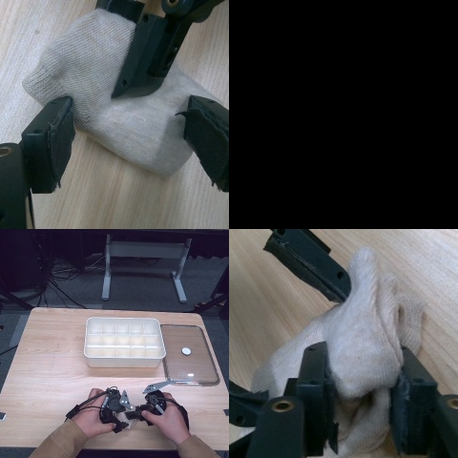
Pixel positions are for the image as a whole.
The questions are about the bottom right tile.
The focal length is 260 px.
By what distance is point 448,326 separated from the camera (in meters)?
0.112

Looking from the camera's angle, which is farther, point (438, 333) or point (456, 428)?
point (438, 333)

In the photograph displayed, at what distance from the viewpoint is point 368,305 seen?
0.078 meters

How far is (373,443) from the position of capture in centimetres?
9.7

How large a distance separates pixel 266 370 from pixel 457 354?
0.256ft

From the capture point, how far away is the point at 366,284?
8.2cm

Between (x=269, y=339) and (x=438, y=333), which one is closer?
(x=438, y=333)

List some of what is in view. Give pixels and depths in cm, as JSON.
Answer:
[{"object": "beige knitted sock", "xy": [360, 364], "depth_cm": 7.4}]

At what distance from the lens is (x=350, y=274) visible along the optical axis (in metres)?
0.103

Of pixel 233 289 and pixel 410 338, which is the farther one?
pixel 233 289

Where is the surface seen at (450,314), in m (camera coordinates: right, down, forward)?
(0.046, -0.013, 0.113)

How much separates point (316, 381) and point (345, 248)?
11.2 cm

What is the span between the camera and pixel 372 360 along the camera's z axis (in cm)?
7.3

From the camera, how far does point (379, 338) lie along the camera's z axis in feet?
0.248

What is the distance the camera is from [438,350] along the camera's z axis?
0.361 feet

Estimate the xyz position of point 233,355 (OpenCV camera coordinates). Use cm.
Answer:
(-7.1, 0.8, 16.4)

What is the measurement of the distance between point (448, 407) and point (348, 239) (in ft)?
0.409

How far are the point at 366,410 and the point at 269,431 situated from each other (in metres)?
0.037
